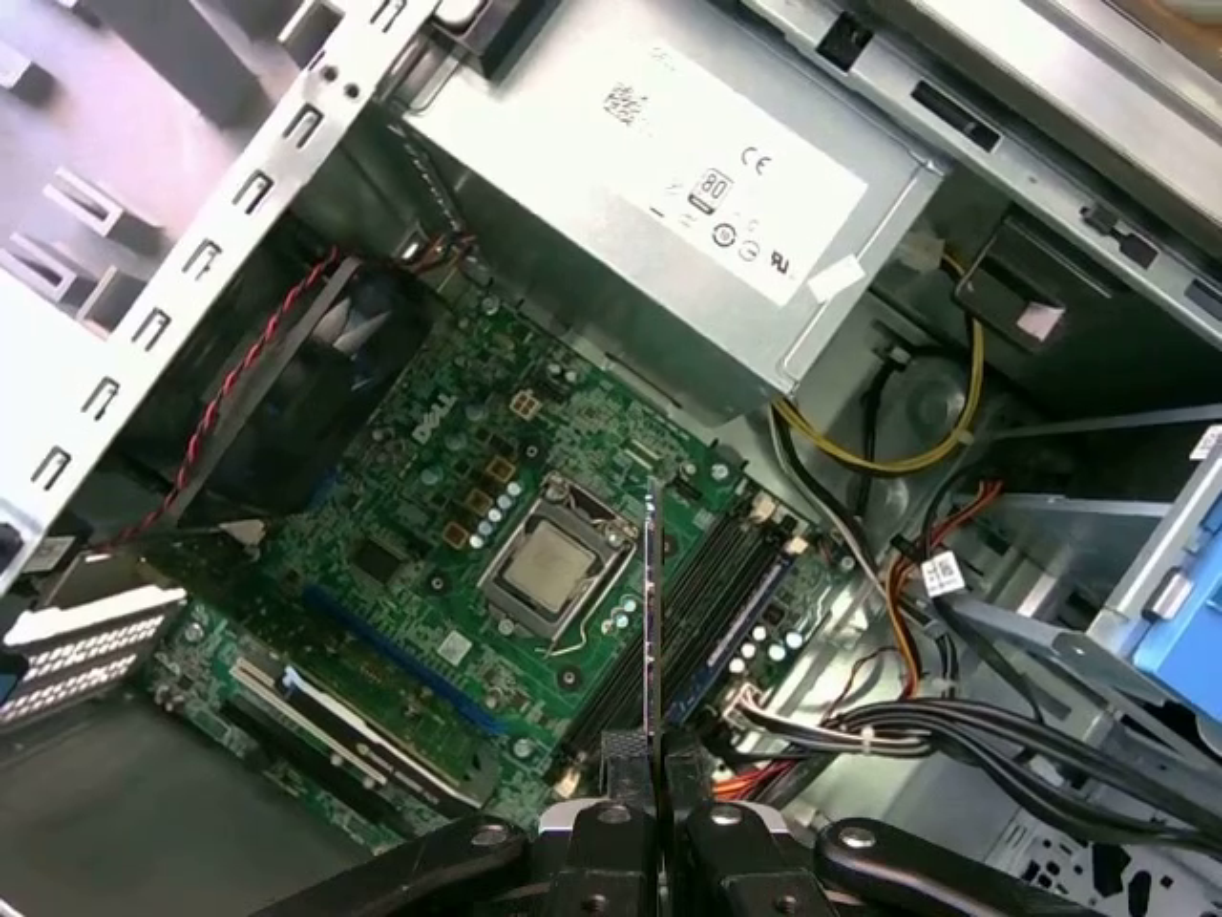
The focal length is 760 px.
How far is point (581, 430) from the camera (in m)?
0.351
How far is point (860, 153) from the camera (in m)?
0.211
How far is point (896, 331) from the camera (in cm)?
36.3
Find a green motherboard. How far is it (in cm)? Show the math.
Pixel: (447, 606)
Edges: (275, 780), (591, 363)
Size in pixels = √((591 − 275)² + (780 − 363)²) = 523 px
Actual size ≈ 24.1 cm
Depth = focal length × actual size / size in pixels = 760 × 24.1 / 523 = 35.0 cm
